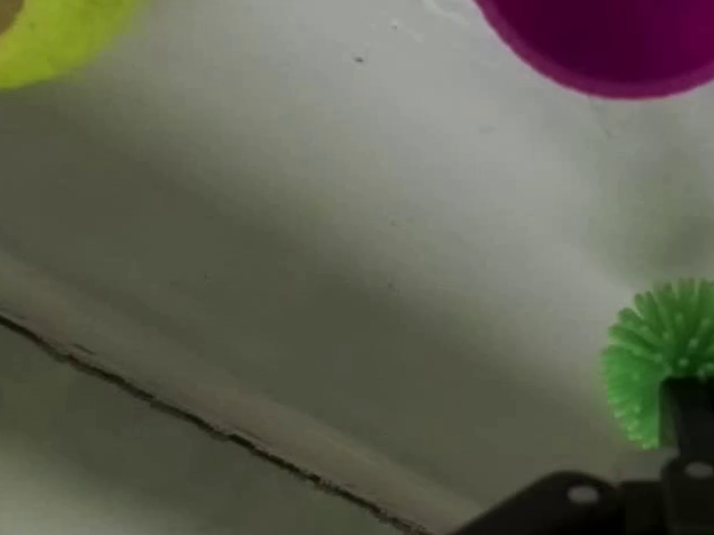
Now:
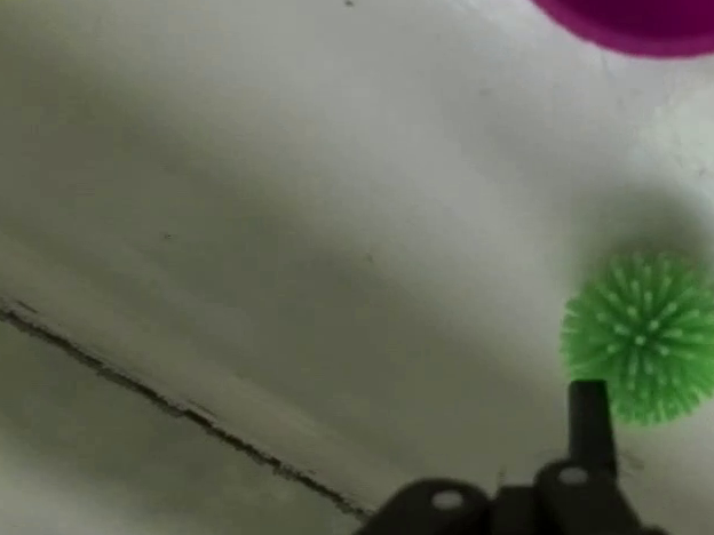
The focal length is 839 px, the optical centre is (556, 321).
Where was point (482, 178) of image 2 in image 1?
[489, 207]
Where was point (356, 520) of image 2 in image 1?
[395, 528]
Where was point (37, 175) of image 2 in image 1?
[87, 229]
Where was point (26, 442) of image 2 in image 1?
[85, 473]
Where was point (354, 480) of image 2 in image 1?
[389, 490]
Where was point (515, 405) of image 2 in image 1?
[534, 412]
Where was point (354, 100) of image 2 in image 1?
[369, 144]
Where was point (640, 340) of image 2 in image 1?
moved
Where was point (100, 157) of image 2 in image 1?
[143, 209]
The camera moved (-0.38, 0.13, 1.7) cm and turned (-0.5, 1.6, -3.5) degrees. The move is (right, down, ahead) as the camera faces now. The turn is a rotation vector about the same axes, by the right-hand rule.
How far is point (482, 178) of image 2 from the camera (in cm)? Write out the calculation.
Same point in image 1: (489, 207)
Lens distortion: small
Without the rotation = (489, 207) rotated by (0.5, -1.6, 3.5) degrees = (473, 195)
Parallax in y = 195 - 178 = 17 px
Pixels from centre = 195 - 321 = -126 px
Depth = (focal length * move down - pixels from centre * move ahead) / parallax = (839 * 0.13 - (-126) * 1.7) / 17 = (109.07 - (-214.2)) / 17 = 323.27 / 17 = 19.0 cm
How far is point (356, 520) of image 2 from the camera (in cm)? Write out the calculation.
Same point in image 1: (395, 528)
Lens distortion: small
Without the rotation = (395, 528) rotated by (0.5, -1.6, 3.5) degrees = (359, 511)
Parallax in y = 511 - 520 = -9 px, too small to triangulate
Depth ~ 27.4 cm
